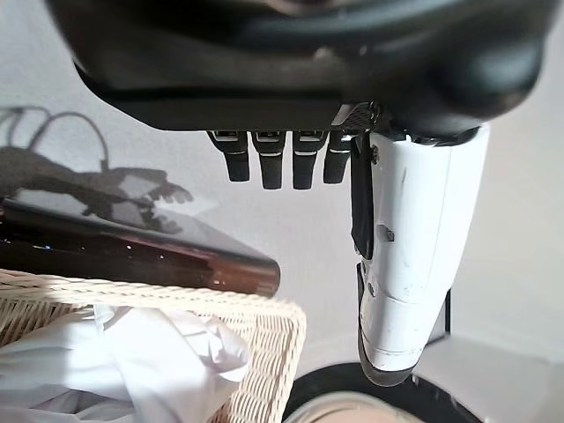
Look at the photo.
Pixel column 260, row 348 is at a depth of 13.7 in.
Pixel column 11, row 102 is at a depth of 18.3 in.
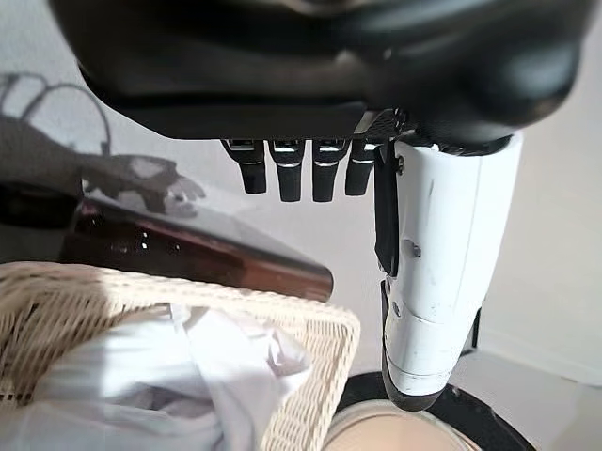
Pixel column 465, row 402 is at a depth of 18.3 in.
Pixel column 277, row 430 is at a depth of 14.2 in.
